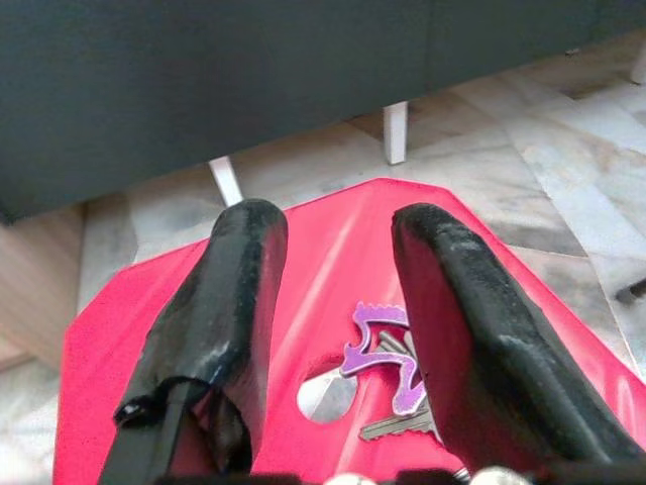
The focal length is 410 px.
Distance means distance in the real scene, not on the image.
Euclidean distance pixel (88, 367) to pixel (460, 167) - 90.6cm.
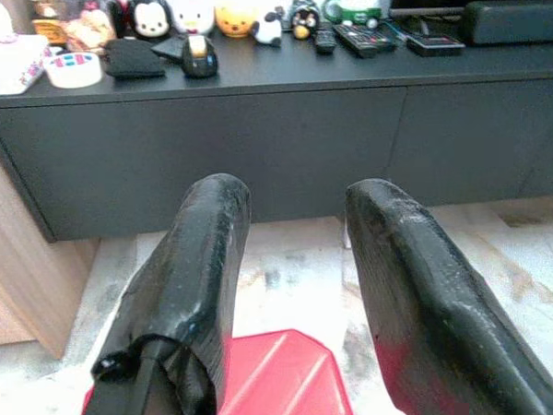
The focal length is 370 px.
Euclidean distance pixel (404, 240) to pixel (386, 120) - 77.3cm.
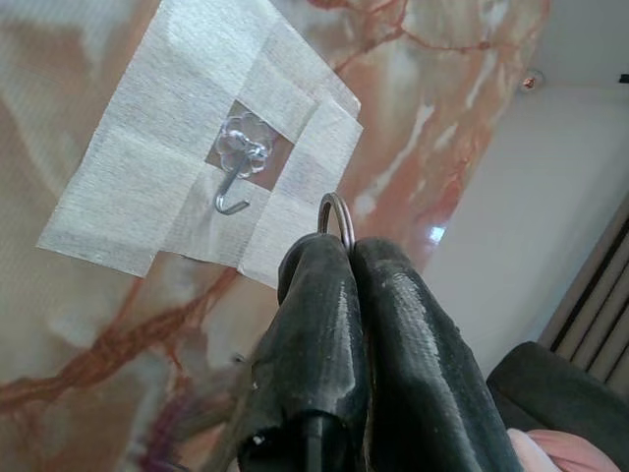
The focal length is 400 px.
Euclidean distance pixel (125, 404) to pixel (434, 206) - 20.9cm.
